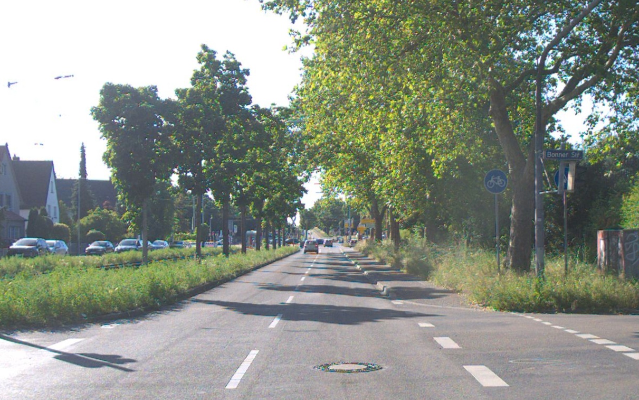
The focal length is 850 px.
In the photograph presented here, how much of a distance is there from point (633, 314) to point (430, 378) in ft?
27.8

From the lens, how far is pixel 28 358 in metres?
10.6

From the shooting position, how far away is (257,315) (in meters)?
17.1

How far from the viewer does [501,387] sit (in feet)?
27.7

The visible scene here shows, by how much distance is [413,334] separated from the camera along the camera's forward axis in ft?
43.4

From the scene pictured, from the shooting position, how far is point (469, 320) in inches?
606

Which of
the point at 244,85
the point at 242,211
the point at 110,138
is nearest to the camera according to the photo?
the point at 110,138

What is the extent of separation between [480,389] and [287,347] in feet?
13.6

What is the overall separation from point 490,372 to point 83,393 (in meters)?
4.30

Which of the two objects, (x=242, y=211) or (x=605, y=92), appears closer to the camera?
(x=605, y=92)

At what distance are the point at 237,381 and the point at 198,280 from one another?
17.2 meters

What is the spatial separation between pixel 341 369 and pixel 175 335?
14.1 feet

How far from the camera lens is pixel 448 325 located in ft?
47.3

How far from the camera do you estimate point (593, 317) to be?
15306mm

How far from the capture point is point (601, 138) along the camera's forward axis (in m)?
25.1

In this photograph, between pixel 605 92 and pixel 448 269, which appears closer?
pixel 605 92

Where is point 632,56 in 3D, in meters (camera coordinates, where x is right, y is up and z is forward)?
(7.85, 3.42, 21.22)

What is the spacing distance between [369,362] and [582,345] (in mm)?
3104

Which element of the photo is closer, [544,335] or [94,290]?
[544,335]

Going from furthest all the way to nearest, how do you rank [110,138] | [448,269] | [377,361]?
[448,269], [110,138], [377,361]

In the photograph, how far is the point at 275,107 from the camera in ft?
150

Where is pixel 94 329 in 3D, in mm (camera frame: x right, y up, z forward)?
(-3716, -2046, 14156)

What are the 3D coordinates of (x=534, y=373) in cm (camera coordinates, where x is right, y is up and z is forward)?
(237, -181, 924)
